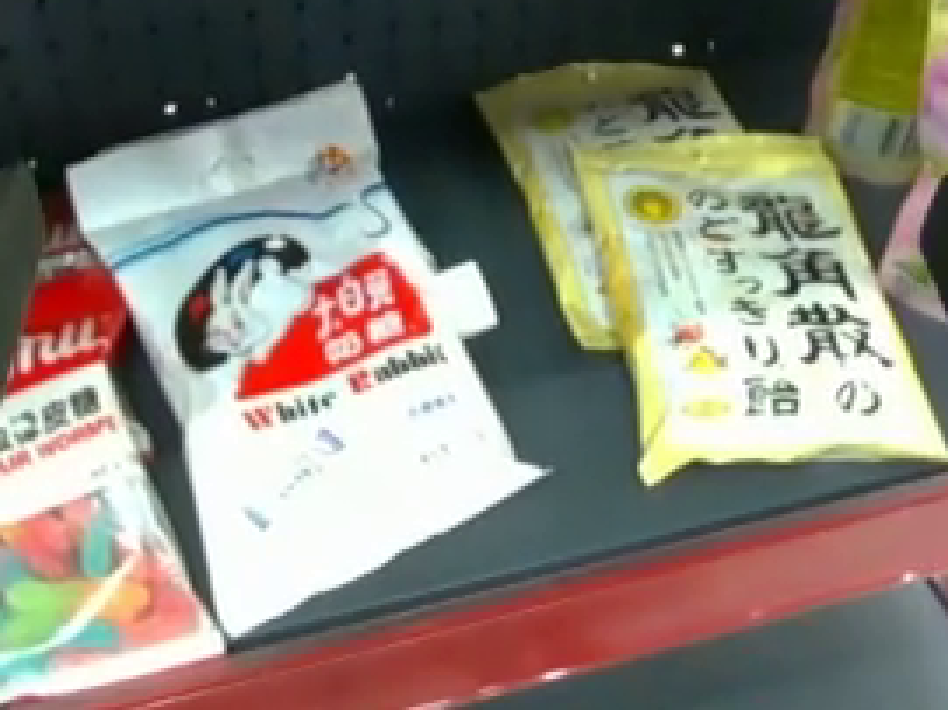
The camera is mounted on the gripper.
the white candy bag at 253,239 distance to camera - 507 mm
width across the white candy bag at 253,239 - 124 mm
